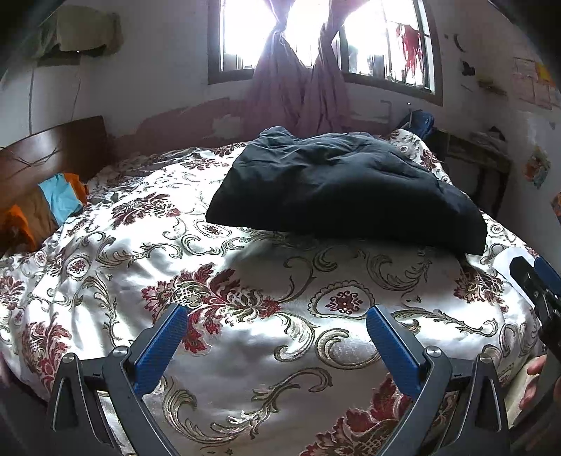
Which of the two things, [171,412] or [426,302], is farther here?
[426,302]

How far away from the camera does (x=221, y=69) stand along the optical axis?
3.474 ft

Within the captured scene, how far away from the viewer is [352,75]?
1060 mm

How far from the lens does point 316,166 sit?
0.319m

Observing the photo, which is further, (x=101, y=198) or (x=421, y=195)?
(x=101, y=198)

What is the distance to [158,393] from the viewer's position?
164 mm

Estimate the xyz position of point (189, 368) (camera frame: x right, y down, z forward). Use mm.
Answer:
(-94, 135, 187)

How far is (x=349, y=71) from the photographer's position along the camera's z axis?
3.466 ft

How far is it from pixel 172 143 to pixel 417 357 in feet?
5.377

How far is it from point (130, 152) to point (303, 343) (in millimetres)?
1777

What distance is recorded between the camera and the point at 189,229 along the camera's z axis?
387 mm

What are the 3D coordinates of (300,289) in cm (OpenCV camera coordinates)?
(3.0, 6.1, 27.0)

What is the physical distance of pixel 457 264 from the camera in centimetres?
28.4

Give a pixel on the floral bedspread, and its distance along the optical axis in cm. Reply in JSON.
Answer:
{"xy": [245, 267], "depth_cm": 31.6}

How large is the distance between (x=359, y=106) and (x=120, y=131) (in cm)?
179.5

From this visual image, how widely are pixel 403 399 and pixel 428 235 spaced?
0.260 metres

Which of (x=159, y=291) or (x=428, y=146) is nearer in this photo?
(x=159, y=291)

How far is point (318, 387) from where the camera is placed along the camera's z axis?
0.552 ft
